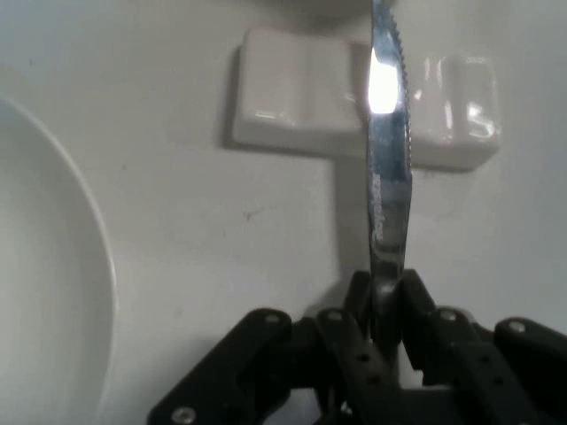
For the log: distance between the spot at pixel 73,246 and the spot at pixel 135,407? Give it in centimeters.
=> Looks like 6.0 centimeters.
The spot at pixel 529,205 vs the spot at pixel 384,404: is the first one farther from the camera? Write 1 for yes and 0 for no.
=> 1
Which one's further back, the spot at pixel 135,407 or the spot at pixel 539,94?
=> Looks like the spot at pixel 539,94.
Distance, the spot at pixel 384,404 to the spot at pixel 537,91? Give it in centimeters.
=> Estimated: 19.1 centimeters.
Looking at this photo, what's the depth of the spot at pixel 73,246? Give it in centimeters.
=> Somewhere near 17.8 centimeters.
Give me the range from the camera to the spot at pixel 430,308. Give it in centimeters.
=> Roughly 15.0 centimeters.
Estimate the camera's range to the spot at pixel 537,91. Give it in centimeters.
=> Roughly 23.8 centimeters from the viewpoint.
